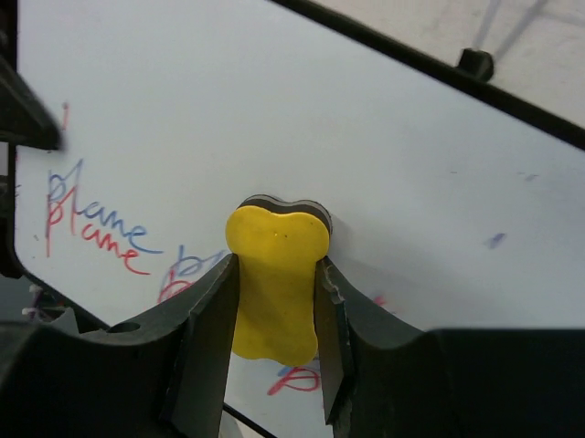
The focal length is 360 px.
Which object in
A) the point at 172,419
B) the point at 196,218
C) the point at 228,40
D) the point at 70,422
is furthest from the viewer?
the point at 196,218

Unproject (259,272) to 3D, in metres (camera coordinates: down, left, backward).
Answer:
(0.019, 0.013, -0.139)

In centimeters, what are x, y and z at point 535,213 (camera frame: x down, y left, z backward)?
(-0.4, -8.2, -11.9)

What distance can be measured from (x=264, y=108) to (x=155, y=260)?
10.1 centimetres

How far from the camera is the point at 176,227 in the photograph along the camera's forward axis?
0.17m

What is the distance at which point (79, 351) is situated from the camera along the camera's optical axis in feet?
0.14

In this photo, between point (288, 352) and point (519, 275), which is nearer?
point (519, 275)

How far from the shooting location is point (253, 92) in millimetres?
138

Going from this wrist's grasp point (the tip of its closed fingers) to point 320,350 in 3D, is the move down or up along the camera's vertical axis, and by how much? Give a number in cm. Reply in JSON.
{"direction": "down", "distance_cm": 2.4}

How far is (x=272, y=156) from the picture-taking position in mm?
145

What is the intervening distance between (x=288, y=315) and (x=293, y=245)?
30 millimetres

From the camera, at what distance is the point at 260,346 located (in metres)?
0.15

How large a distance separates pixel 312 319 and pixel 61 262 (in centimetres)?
16.5

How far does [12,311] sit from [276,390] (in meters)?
0.46

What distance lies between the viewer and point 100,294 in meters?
0.21

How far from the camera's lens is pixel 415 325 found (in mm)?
148

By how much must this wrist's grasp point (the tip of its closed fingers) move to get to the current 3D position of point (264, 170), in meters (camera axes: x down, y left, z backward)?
(-0.039, 0.005, 0.001)

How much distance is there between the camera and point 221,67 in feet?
0.46

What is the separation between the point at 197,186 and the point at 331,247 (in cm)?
6.6

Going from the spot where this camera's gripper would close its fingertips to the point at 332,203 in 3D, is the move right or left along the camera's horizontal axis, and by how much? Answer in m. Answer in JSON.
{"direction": "right", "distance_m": 0.022}

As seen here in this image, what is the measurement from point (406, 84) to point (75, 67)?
0.15m

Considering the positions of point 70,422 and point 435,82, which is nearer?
point 70,422

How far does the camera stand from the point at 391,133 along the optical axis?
0.415ft

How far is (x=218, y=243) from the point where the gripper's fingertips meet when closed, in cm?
3.7

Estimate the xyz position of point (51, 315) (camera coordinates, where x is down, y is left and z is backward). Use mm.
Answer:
(113, 300, -441)

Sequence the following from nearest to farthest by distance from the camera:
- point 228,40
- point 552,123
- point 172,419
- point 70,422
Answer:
1. point 70,422
2. point 172,419
3. point 552,123
4. point 228,40

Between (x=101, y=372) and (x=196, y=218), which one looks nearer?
(x=101, y=372)
